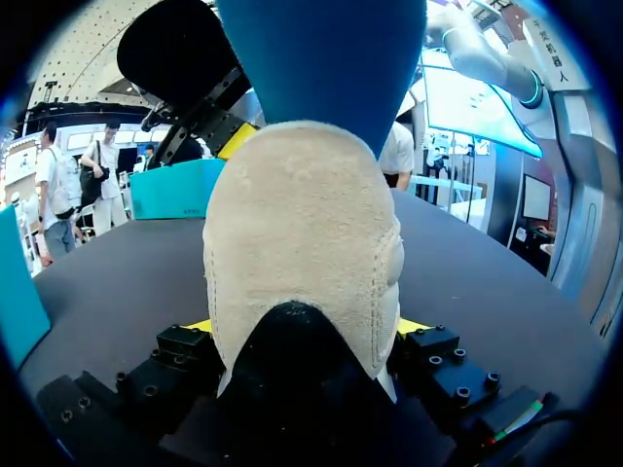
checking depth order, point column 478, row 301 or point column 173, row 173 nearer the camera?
point column 478, row 301
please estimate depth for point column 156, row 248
10.8 inches
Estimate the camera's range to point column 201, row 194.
16.6 inches
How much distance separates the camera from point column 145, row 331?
4.6 inches
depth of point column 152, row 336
4.5 inches
